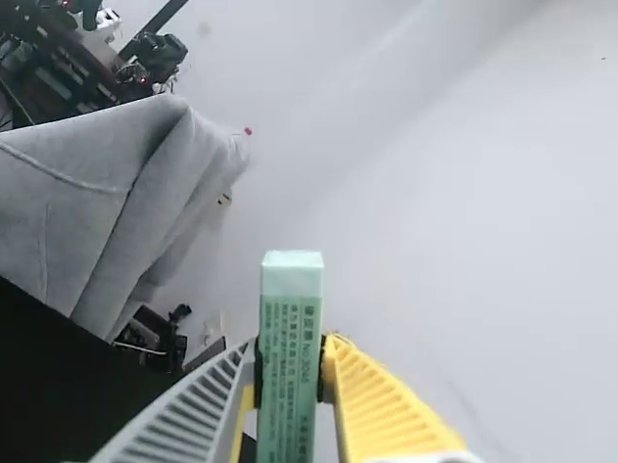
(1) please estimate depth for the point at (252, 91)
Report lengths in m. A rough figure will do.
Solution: Maybe 1.5 meters.
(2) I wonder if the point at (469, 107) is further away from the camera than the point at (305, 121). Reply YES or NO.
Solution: NO
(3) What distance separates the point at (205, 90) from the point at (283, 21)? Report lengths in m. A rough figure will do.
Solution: About 0.3 meters apart.
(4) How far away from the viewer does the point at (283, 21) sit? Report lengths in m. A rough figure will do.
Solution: 1.5 meters from the camera.
